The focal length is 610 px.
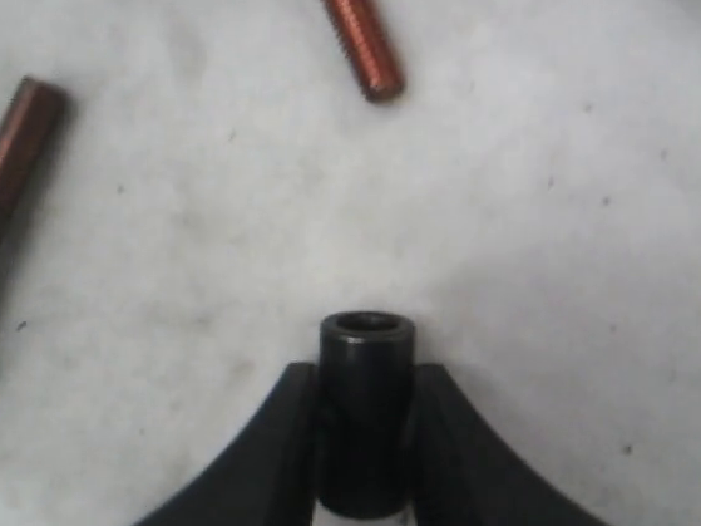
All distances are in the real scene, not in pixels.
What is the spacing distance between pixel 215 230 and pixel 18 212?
4.3 centimetres

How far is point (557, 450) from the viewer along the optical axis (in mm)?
128

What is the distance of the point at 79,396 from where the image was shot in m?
0.137

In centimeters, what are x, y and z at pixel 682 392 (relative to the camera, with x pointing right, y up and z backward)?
(6.7, -2.6, -12.4)

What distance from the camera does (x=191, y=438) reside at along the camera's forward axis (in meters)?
0.136

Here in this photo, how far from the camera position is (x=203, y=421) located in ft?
0.443

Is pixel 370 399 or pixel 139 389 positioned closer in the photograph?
pixel 370 399

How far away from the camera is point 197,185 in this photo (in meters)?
0.131

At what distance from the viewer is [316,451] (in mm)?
112

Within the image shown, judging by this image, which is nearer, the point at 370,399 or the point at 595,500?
the point at 370,399

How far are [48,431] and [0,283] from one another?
0.034m

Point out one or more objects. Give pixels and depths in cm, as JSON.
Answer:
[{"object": "short black sleeve", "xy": [365, 342], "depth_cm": 10.7}]

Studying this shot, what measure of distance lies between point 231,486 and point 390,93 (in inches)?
3.05

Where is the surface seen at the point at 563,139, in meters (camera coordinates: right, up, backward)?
(0.043, 0.025, -0.122)

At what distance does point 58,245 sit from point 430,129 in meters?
0.083

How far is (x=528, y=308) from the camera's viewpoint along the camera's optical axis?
0.412 feet

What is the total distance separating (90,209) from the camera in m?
0.133
